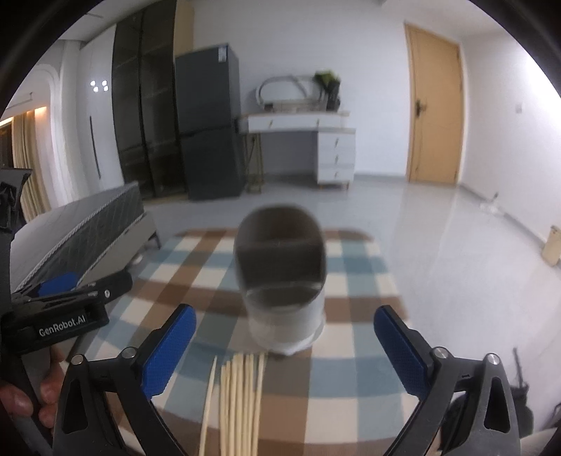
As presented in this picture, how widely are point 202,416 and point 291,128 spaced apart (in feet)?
5.950

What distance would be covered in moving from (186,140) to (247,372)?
1838 mm

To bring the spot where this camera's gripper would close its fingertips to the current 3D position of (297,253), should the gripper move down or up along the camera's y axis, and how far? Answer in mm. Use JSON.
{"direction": "up", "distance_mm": 25}

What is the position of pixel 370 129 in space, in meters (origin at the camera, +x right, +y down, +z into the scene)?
(0.915, -1.246, 1.995)

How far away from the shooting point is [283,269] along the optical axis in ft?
0.921

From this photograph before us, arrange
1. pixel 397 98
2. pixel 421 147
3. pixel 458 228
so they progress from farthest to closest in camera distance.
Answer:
pixel 421 147 > pixel 397 98 > pixel 458 228

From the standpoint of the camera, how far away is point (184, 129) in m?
1.484

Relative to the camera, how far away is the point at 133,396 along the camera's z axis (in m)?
0.041

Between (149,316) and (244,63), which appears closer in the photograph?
(149,316)

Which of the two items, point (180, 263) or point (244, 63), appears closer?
point (180, 263)

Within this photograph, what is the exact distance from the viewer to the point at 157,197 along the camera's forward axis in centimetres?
190.0

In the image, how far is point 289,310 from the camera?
23.1cm

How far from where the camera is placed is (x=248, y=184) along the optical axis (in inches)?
84.08

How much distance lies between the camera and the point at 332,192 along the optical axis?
1911 millimetres

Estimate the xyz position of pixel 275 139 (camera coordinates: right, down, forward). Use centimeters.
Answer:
(-11.3, -109.6, 209.0)

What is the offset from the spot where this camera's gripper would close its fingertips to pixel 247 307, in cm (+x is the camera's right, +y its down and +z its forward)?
(-4.9, 4.1, 12.3)

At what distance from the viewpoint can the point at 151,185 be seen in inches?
72.01

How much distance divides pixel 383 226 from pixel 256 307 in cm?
131.5

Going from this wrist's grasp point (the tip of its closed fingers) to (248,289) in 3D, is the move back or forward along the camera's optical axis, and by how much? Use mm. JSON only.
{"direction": "forward", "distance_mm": 116}

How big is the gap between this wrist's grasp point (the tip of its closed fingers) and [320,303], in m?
0.140

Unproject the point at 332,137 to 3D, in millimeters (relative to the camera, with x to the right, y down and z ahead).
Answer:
(391, -897, 1649)

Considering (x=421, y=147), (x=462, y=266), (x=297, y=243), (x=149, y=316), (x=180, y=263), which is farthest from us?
(x=421, y=147)

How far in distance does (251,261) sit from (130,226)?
1.022m

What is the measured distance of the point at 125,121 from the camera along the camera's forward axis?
1433 mm

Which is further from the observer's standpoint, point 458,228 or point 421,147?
point 421,147

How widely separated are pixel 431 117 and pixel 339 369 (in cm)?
286.2

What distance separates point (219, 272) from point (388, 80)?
8.303ft
